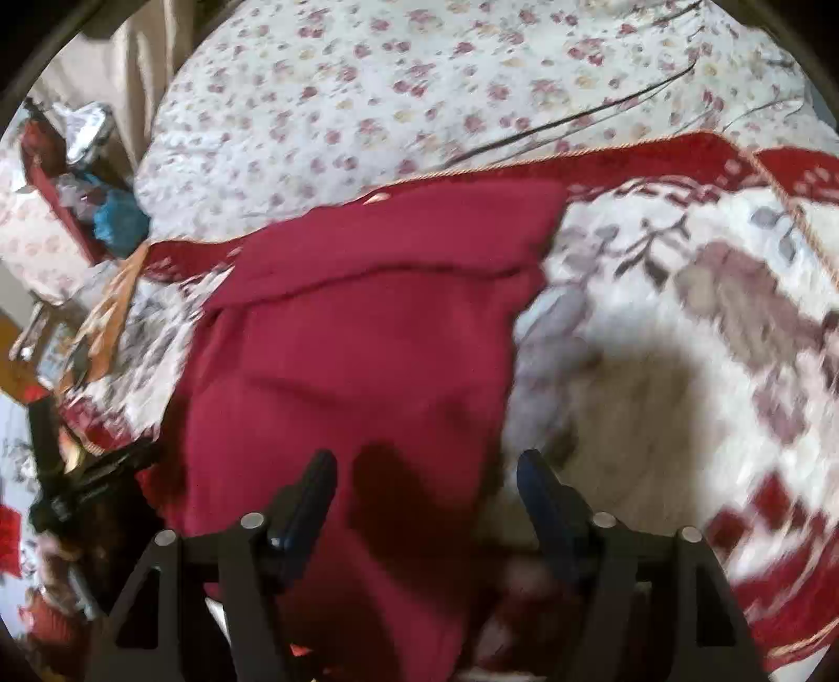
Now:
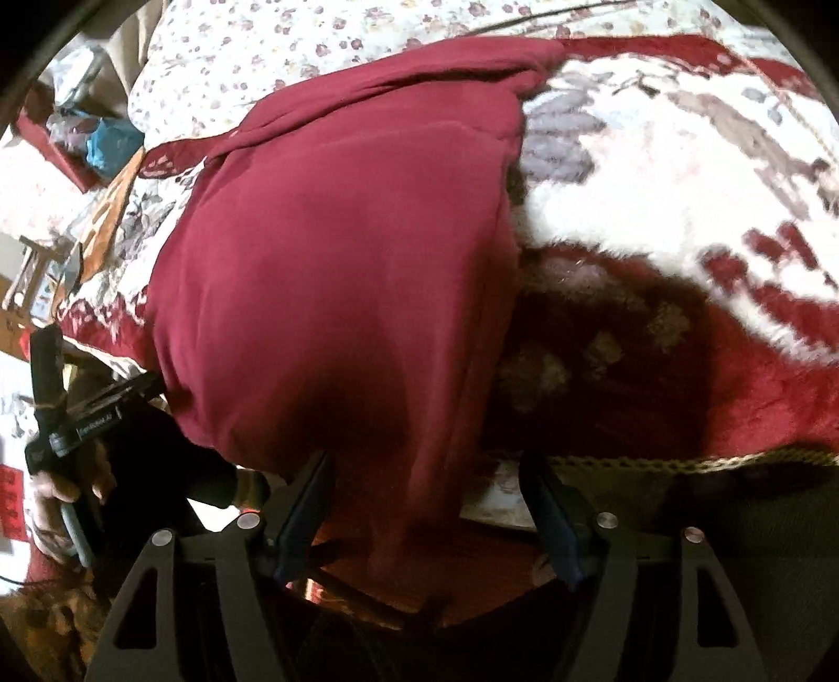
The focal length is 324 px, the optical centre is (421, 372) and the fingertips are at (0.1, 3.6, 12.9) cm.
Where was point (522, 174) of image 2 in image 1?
[502, 455]
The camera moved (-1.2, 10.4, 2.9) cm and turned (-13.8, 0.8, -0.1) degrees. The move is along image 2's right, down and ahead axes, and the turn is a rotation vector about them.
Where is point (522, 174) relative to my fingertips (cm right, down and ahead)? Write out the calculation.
Match in image 1: (502, 455)
Lens distortion: too large to triangulate
Depth ≈ 13.8 cm
Right of the camera ≈ 5.2 cm
Down from the camera ≈ -10.1 cm
From the fingertips = (right, down, depth) - fingertips = (5.2, -10.1, 13.8) - (0.1, 3.6, 12.9) = (5.1, -13.7, 0.9) cm
Between the fingers? no
